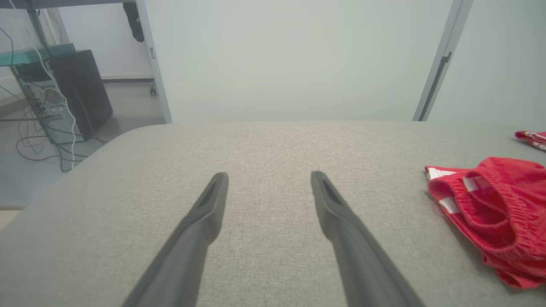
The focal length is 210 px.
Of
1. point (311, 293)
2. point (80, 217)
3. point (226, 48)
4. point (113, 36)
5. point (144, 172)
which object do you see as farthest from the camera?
point (113, 36)

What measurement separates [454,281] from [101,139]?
1881 millimetres

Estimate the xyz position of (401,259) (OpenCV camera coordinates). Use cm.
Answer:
(12.7, 10.8, 20.2)

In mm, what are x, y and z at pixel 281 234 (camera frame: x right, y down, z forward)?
(11, 91, 225)

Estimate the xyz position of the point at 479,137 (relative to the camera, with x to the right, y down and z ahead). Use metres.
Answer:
(0.427, -0.025, 0.415)

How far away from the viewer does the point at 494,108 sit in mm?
783

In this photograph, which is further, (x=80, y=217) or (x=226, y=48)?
(x=226, y=48)

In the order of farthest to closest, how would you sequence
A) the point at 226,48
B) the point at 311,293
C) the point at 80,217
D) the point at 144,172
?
the point at 226,48
the point at 144,172
the point at 80,217
the point at 311,293

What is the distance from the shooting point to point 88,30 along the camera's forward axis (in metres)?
2.118

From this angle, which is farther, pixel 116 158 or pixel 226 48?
pixel 226 48

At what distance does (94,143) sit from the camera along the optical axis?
1377 millimetres

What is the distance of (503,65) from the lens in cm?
70.2

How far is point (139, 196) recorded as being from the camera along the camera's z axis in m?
0.277

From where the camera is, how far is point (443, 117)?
2.648 feet

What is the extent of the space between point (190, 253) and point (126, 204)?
0.853ft

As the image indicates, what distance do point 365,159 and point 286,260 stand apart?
0.210 metres

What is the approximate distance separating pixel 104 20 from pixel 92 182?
267.8 centimetres

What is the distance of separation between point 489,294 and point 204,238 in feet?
0.863

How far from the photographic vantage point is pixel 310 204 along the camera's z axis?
25.7 cm

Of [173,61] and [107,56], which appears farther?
[107,56]

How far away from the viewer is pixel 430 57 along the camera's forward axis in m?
0.694

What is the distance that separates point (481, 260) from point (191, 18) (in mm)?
766

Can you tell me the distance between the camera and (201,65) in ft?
2.199
